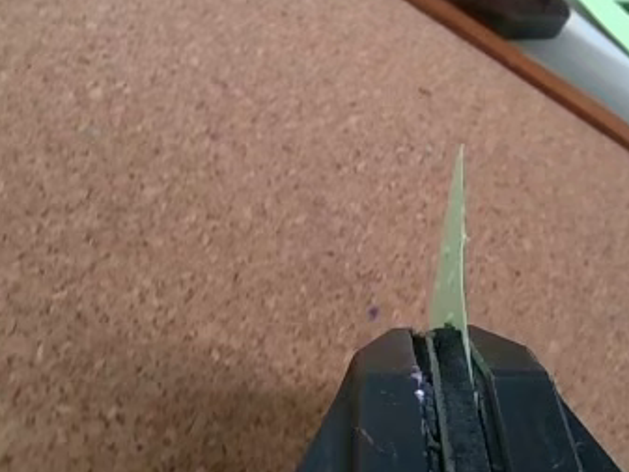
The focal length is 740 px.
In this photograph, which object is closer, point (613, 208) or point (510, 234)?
point (510, 234)

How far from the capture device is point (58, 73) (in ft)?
0.592

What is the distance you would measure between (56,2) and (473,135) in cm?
12.8

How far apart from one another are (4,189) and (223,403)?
61 millimetres

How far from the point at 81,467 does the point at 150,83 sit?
109 mm

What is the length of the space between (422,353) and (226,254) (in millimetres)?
79

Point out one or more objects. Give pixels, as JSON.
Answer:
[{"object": "note", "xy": [450, 263]}]

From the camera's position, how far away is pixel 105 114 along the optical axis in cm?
17.5

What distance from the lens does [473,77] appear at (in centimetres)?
27.4

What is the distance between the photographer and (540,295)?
0.190m

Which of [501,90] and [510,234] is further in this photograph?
[501,90]

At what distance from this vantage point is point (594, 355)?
0.590 ft

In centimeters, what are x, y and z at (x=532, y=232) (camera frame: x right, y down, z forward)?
(6.3, -0.1, 21.1)

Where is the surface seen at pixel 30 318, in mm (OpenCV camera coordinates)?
(-48, 14, 128)

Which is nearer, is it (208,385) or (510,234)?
(208,385)

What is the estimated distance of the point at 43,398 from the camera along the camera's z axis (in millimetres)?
118

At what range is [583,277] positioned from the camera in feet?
0.669

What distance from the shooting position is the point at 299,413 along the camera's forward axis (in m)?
0.134
